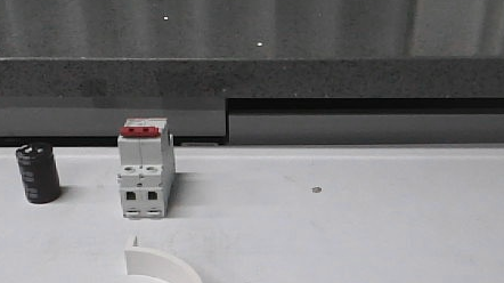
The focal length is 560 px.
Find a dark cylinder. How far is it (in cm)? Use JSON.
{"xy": [34, 158], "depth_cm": 46.9}
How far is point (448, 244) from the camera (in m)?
0.431
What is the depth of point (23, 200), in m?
0.502
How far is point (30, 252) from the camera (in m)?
0.434
